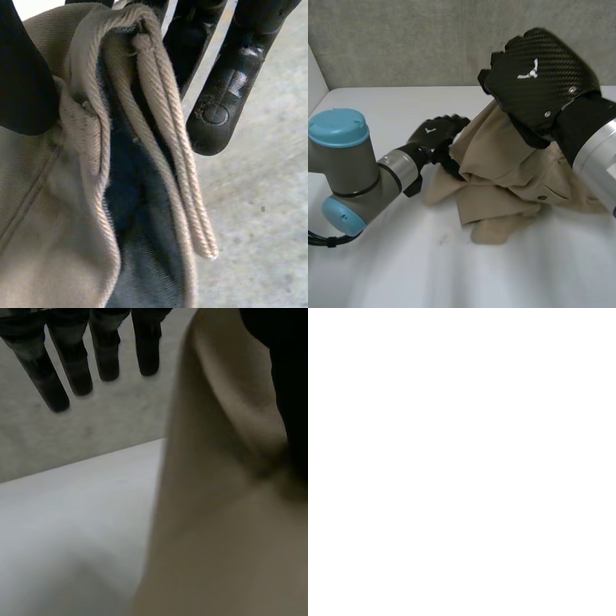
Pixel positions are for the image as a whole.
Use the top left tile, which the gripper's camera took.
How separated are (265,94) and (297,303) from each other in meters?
0.405

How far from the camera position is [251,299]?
677mm

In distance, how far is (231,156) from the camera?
76.0 centimetres

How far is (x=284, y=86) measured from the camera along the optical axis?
77.5 centimetres

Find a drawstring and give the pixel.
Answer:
[173, 139]

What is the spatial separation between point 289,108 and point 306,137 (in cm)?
6.9

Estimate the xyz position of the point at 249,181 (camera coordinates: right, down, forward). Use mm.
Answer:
(187, 54, 737)

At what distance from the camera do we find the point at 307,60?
77.9cm

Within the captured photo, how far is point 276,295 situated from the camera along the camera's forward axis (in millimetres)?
669

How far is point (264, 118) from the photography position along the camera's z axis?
30.13 inches

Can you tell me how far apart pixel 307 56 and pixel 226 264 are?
461 mm

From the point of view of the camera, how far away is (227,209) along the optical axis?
0.732 m

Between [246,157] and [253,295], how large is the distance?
0.264 meters

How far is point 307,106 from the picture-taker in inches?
29.60

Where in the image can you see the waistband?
[85, 102]

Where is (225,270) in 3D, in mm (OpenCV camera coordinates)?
(133, 223, 701)
